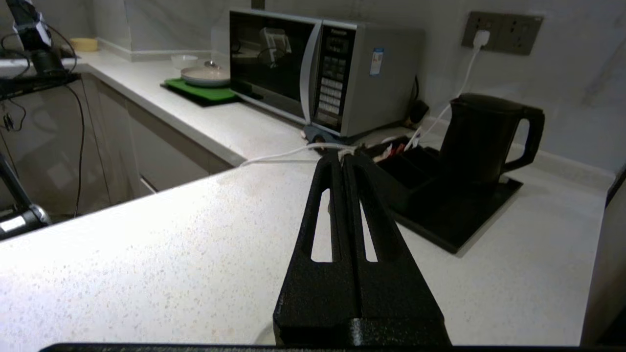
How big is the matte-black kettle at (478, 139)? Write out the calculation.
Actual size ≈ 18.4 cm
Edges: (446, 132), (537, 152)
Apparent size = √((537 − 446)² + (152 − 132)²) = 93 px
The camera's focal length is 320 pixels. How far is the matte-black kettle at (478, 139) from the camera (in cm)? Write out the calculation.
Depth = focal length × actual size ÷ apparent size = 320 × 18.4 ÷ 93 = 63.3 cm
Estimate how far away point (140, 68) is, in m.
1.355
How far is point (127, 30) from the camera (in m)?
1.388
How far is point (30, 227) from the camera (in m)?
0.987
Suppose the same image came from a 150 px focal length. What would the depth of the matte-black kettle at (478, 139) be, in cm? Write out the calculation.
Depth = focal length × actual size ÷ apparent size = 150 × 18.4 ÷ 93 = 29.7 cm
